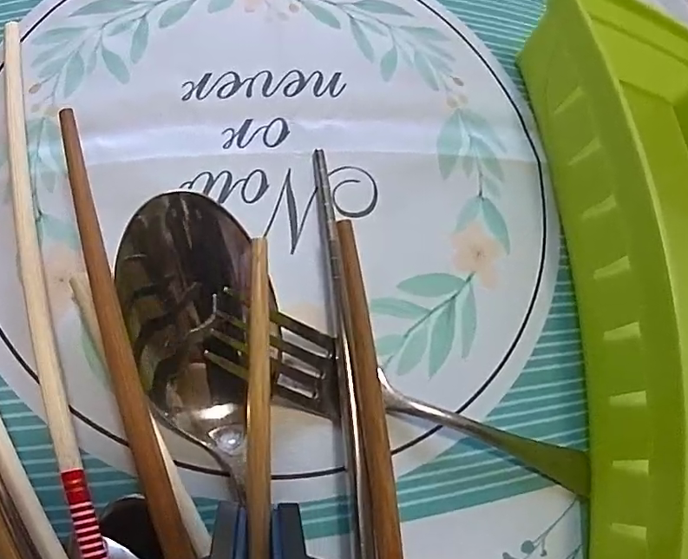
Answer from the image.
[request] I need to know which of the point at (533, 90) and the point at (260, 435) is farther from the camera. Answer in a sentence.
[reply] The farther one is the point at (533, 90).
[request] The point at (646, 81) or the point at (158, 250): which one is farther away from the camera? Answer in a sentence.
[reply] I'd go with the point at (646, 81).
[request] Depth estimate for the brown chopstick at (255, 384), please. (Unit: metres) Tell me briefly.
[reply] 0.122 m, roughly.
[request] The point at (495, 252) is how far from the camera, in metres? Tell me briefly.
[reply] Roughly 0.172 m.
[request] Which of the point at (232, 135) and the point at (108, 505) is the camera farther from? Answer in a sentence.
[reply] I think the point at (232, 135).
